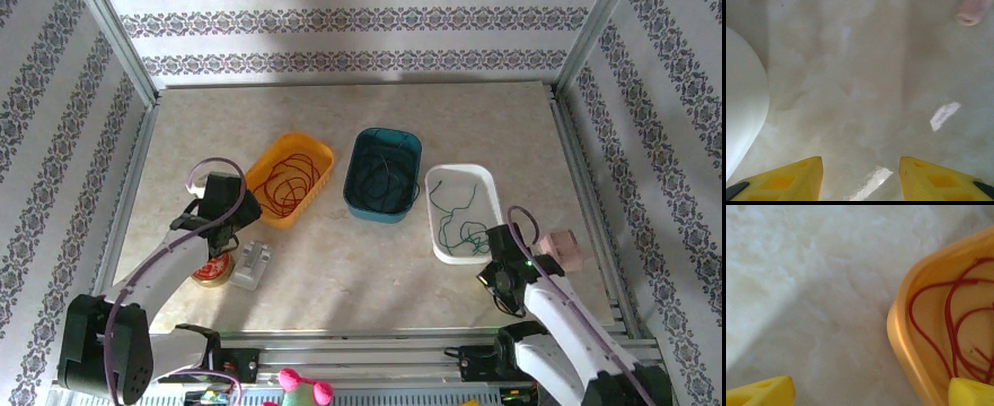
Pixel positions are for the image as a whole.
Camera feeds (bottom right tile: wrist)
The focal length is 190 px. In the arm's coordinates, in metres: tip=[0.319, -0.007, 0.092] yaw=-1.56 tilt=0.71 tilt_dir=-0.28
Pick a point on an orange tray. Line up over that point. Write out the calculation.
Orange tray: pixel (908, 354)
Going straight down, the gripper lands at: (849, 375)
Gap right in the image ≈ 0.028 m
Gap up in the image ≈ 0.016 m
Image right, in the arm's axes = (cos(yaw), sin(yaw)) = (cos(-1.56), sin(-1.56)) = (0.011, -1.000)
Image up, in the arm's axes = (-sin(yaw), cos(yaw)) = (1.000, 0.011)
Move = gap right × image right + gap up × image up = 0.028 × (0.011, -1.000) + 0.016 × (1.000, 0.011) = (0.016, -0.028) m
Target = tip + move = (0.319, -0.007) + (0.016, -0.028) = (0.335, -0.035) m
Distance to move = √(0.016² + (-0.028)²) = 0.032 m
Lined up already (within 0.02 m)? 0.032 ≥ 0.02, so no
